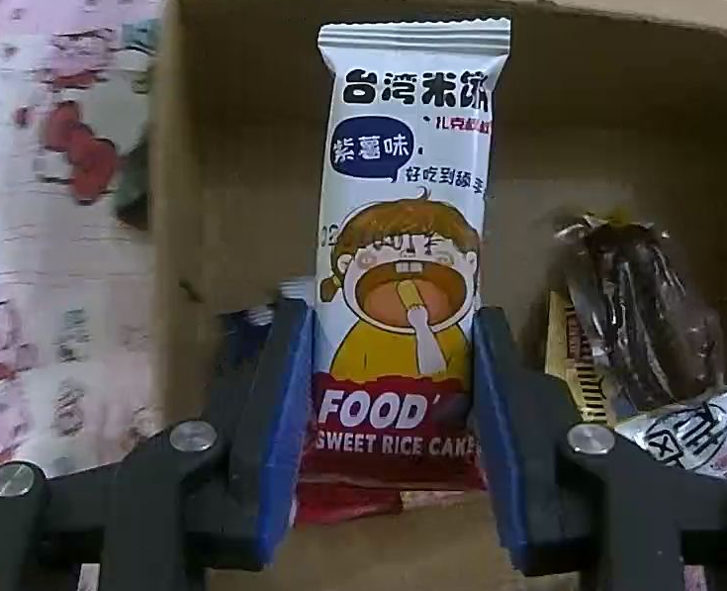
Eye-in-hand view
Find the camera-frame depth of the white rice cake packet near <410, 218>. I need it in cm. 11.9 cm
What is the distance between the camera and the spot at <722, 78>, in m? 0.237 m
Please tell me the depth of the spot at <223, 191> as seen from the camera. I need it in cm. 25.8 cm
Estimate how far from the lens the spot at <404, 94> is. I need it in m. 0.122 m
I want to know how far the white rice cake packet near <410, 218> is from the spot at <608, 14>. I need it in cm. 13.2 cm
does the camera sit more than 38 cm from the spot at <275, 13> No
